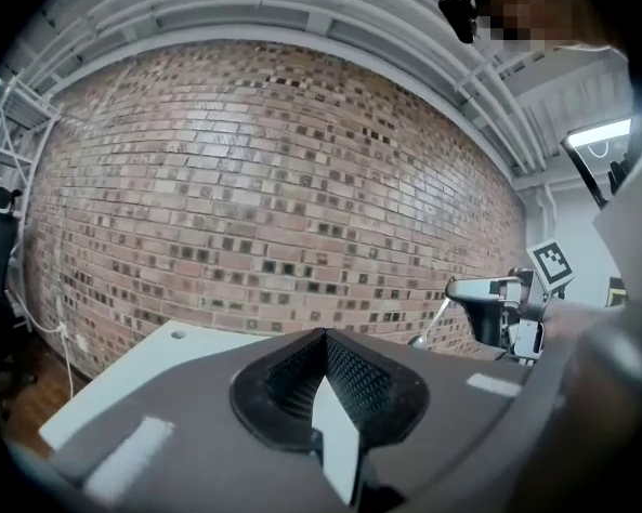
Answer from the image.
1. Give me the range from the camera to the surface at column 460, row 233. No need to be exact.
89 centimeters
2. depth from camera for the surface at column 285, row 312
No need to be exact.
63 centimeters
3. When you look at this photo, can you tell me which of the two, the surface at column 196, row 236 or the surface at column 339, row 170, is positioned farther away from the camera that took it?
the surface at column 339, row 170
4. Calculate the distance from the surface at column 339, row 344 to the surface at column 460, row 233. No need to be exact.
124 centimeters
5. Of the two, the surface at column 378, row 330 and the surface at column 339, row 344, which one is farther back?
the surface at column 378, row 330
